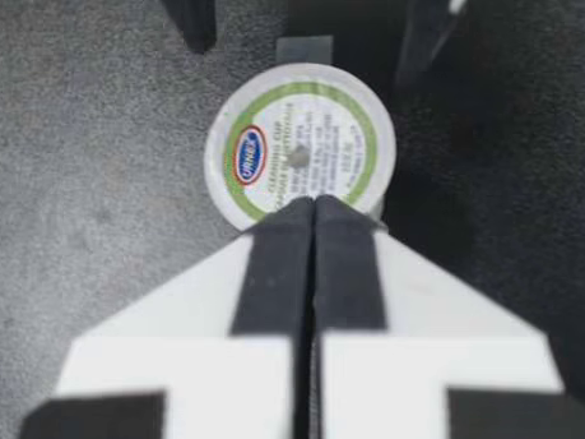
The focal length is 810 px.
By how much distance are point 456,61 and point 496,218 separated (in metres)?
0.052

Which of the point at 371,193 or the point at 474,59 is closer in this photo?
the point at 371,193

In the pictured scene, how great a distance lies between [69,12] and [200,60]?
0.055 m

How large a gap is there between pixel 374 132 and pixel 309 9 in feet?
0.260

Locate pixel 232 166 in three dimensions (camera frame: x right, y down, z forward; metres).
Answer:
(-0.015, -0.013, 0.207)

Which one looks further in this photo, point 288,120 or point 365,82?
point 365,82

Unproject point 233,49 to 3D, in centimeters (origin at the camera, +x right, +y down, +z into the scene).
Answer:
(-1.9, -5.6, 26.6)

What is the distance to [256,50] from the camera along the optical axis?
264mm

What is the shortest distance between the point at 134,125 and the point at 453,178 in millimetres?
103

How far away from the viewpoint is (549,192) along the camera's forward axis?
23.0 centimetres

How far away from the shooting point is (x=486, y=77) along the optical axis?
0.806 feet

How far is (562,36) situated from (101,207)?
152 mm

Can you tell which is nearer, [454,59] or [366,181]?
[366,181]

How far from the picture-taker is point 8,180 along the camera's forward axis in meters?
0.267

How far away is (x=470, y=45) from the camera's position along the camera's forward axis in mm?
250

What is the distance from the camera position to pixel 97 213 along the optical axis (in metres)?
0.256

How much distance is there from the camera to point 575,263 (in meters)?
0.222

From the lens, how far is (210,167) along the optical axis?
0.208 meters

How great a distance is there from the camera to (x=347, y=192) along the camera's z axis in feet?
0.654

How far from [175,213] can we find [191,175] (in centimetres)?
1.3

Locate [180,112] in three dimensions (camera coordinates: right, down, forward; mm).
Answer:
(-36, -34, 263)
